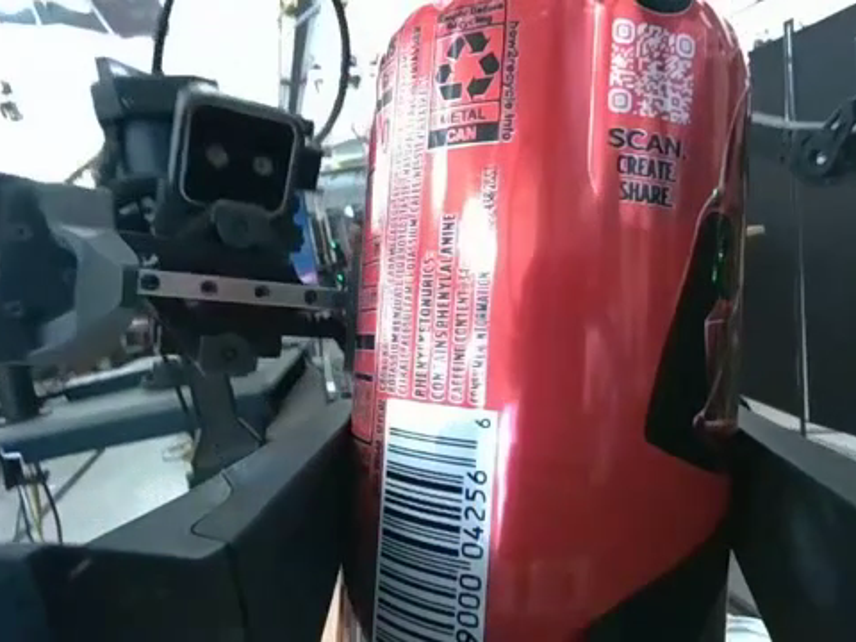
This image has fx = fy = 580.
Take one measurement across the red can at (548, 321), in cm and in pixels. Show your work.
Actual span ≈ 5.8 cm
Edge pixels: (360, 314), (738, 329)
Apparent span = √((738 − 360)² + (329 − 314)²) = 378 px
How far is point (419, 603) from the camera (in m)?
0.082
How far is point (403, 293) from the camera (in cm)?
8.7
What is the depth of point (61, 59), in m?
3.461
